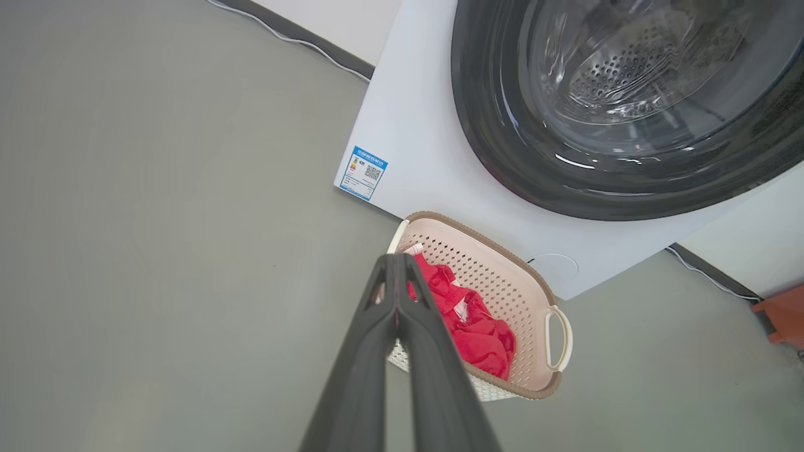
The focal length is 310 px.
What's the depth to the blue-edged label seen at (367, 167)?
56.4 centimeters.

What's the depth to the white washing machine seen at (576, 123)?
45.4 centimeters.

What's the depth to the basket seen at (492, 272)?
55.5 centimeters.

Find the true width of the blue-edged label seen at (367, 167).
6.4 centimeters.

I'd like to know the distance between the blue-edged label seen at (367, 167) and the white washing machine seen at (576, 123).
34.4 centimeters.

